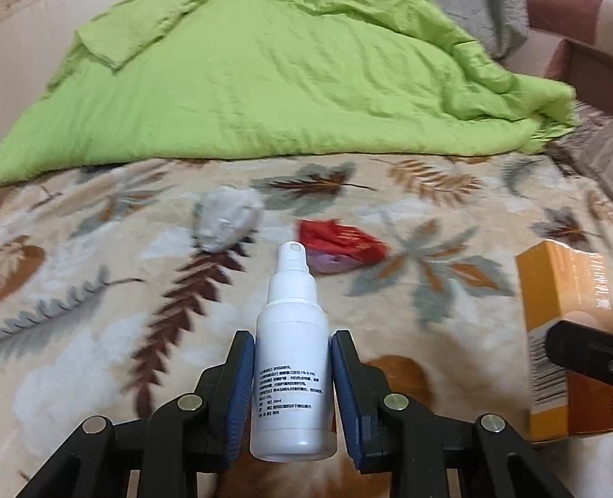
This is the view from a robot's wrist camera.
### Of point 204,203 and point 75,228, which one is farther from the camera? Use a full sentence.
Of point 75,228 and point 204,203, the one farther from the camera is point 75,228.

### distance camera point 49,341
I need it in m. Use a full sentence.
The depth of point 49,341 is 0.188 meters.

### Could you estimate how far point 50,436 is from the camera? I need it in m. Use a full sentence.
The z-distance from the camera to point 50,436 is 0.127 meters.

### Which lies at a shorter distance from the camera: point 369,418 or point 201,257? Use a full sentence.
When point 369,418 and point 201,257 are compared by distance to the camera, the closer is point 369,418.

### What depth does the camera see point 409,327 at? I need it in m. Use a full sentence.
In camera coordinates, point 409,327 has a depth of 0.222 meters.

### Tell me how far it is between point 50,436 and point 369,418. I need it in m. Use a full sentence.
From point 50,436 to point 369,418 it is 0.197 meters.

